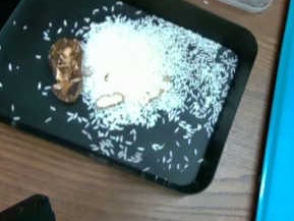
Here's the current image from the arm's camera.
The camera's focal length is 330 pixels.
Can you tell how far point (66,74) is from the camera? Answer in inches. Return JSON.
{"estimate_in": 13.7}

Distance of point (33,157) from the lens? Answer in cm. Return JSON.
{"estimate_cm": 34.9}

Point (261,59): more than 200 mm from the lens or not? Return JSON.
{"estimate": true}

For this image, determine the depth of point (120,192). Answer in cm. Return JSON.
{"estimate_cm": 34.2}

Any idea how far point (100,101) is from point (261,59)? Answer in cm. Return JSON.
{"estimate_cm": 19.1}

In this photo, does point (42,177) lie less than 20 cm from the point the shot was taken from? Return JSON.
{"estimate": false}

